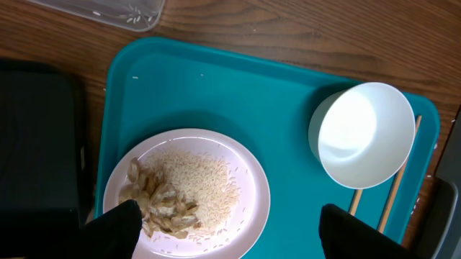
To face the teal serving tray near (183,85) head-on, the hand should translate 5.2 centimeters left and 0.4 centimeters up.
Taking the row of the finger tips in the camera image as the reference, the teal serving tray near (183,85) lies above it.
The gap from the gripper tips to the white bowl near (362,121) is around 26.4 centimeters.
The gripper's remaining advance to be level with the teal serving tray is 17.8 centimeters.
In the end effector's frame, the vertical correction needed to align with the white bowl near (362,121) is 4.7 centimeters down.
